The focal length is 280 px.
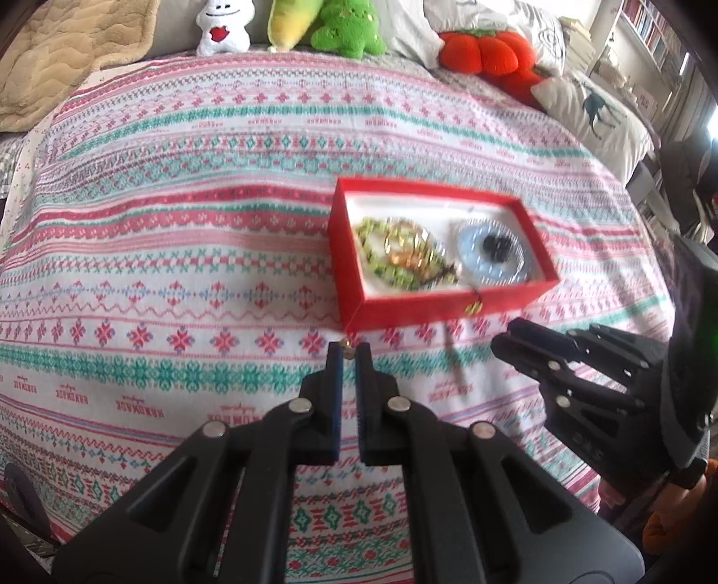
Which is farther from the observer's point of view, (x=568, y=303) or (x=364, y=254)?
(x=568, y=303)

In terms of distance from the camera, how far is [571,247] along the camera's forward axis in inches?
11.40

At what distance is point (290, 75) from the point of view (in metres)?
0.299

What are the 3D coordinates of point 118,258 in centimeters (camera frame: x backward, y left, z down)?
(-15.8, 17.6, -1.9)

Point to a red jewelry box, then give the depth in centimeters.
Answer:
(405, 310), 16.2 centimeters

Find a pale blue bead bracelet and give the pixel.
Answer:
(490, 257)

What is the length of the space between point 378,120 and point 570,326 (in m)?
0.332

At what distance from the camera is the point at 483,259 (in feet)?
0.636

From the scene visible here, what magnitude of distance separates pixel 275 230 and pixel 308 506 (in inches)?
7.73

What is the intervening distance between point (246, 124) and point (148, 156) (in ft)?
0.395

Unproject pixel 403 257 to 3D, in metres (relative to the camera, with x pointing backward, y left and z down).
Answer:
(-0.176, -0.036, -0.017)

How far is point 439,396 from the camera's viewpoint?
0.574 ft

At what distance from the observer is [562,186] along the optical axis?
13.94 inches

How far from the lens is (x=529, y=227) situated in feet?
0.701

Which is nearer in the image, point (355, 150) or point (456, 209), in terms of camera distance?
point (456, 209)

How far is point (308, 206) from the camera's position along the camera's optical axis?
22.6 centimetres

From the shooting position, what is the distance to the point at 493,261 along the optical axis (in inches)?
7.74

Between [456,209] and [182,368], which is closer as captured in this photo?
[182,368]

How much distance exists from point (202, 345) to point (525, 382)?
246 mm
